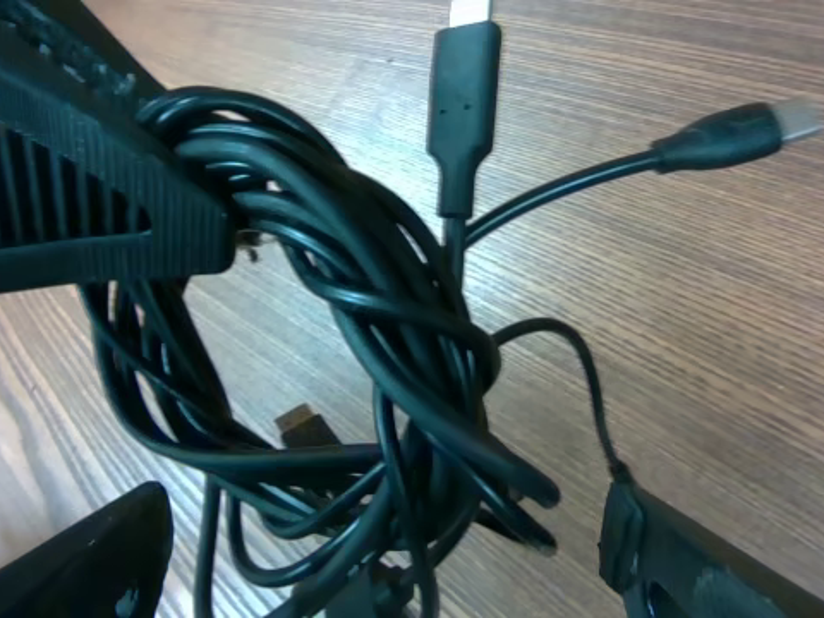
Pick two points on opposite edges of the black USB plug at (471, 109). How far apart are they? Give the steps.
Physical span: about 1.2 cm
Opposite edges: (429, 106), (496, 111)
Span in the image = sqrt((496 - 429)^2 + (111 - 106)^2) = 67 px
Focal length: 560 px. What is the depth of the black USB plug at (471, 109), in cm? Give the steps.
Depth = focal length * physical span / span in the image = 560 * 1.2 / 67 = 10.0 cm
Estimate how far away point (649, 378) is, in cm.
23.1
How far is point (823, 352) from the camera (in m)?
0.207
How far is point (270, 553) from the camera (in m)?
0.284
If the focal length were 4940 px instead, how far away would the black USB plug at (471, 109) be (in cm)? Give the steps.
Depth = focal length * physical span / span in the image = 4940 * 1.2 / 67 = 88.5 cm
